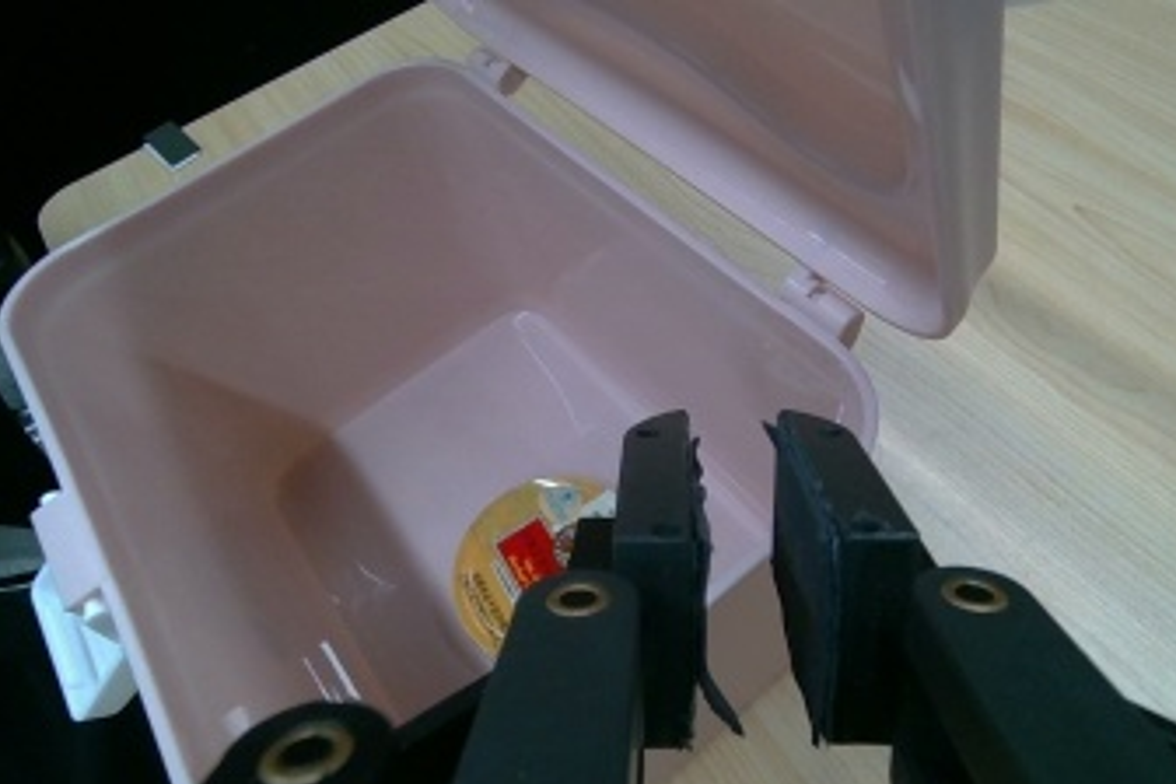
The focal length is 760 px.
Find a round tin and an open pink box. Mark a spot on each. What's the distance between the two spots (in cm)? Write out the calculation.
Round tin: pixel (516, 565), depth: about 26.6 cm
Open pink box: pixel (194, 330), depth: about 26.7 cm
Gap across the image: about 14.1 cm
Depth gap = 26.7 - 26.6 = 0.1 cm
Total distance = sqrt(gap across the image^2 + depth gap^2) = sqrt(14.1^2 + 0.1^2) = 14.1 cm
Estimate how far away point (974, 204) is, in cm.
15.2
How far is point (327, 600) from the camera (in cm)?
29.0
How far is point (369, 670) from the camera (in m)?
0.274
